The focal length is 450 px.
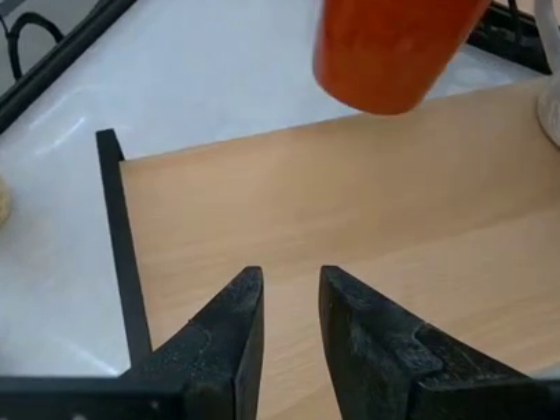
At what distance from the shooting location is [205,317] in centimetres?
7.7

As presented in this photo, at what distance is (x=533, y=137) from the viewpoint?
1.140 feet

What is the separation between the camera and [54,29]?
1.37m

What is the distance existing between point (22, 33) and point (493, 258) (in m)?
1.53

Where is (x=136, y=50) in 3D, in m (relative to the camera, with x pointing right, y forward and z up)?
(-0.177, 0.538, 0.197)

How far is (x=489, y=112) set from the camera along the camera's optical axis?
35.6 cm

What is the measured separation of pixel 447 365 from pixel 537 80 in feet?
1.26

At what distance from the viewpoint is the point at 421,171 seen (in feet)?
1.06

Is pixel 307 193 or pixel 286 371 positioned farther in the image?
pixel 307 193

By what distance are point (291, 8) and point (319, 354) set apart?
1.607 feet

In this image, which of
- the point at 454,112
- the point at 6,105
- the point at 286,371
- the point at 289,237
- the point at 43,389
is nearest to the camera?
the point at 43,389

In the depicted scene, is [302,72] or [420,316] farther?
[302,72]

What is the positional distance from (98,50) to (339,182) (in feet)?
1.27

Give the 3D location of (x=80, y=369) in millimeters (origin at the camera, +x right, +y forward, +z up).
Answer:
(-172, 369, -137)

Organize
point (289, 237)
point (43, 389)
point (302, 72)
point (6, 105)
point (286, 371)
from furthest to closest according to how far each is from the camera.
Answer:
1. point (302, 72)
2. point (6, 105)
3. point (289, 237)
4. point (286, 371)
5. point (43, 389)

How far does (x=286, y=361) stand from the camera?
9.94 inches

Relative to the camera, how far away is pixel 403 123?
1.124 ft

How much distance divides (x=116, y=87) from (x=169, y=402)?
534 millimetres

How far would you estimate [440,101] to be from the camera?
35.6 centimetres

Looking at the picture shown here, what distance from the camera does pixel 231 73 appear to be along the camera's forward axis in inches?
21.13

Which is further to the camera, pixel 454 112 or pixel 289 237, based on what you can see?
pixel 454 112

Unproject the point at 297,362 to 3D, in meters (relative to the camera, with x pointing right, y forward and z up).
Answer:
(0.010, 0.253, -0.087)

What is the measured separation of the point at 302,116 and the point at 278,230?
260mm
